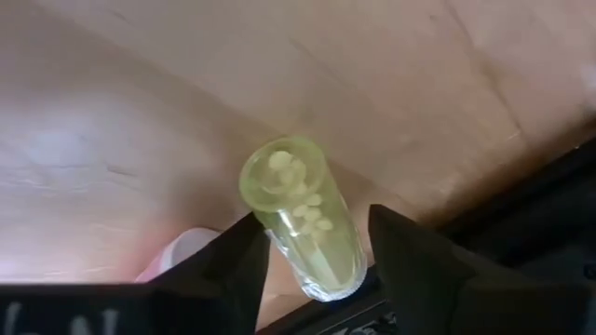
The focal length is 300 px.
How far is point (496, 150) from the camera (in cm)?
11.4
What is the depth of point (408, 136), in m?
0.10
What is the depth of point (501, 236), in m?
0.13
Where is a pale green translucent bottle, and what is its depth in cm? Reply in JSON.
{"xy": [300, 209], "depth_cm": 8.5}
